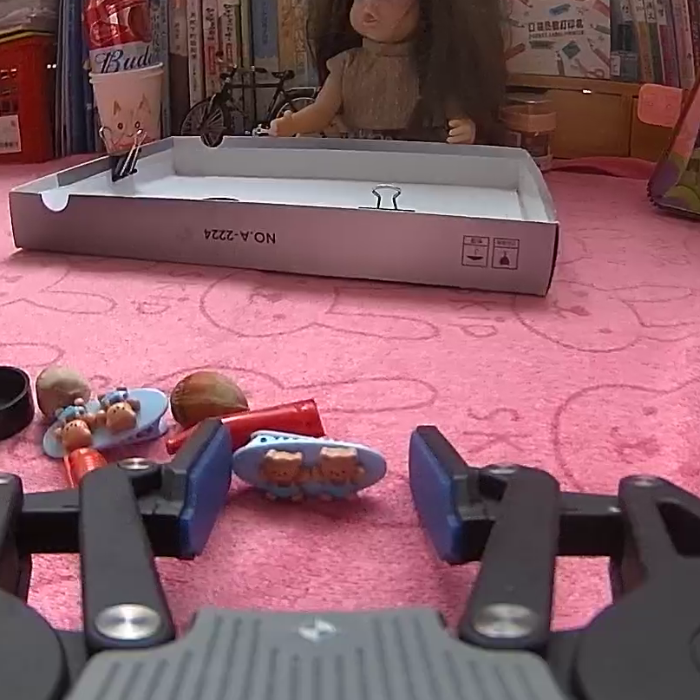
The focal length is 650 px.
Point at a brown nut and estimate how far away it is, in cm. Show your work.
Pixel: (204, 395)
Opposite edges: (170, 407), (237, 385)
Apparent size = sqrt((237 - 170)**2 + (407 - 385)**2) = 71 px
Real size ~ 2.1 cm
Depth = focal length * real size / apparent size = 650 * 2.1 / 71 = 19.2 cm
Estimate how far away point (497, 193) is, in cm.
47.6
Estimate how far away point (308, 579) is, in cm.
13.7
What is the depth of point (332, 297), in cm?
29.4
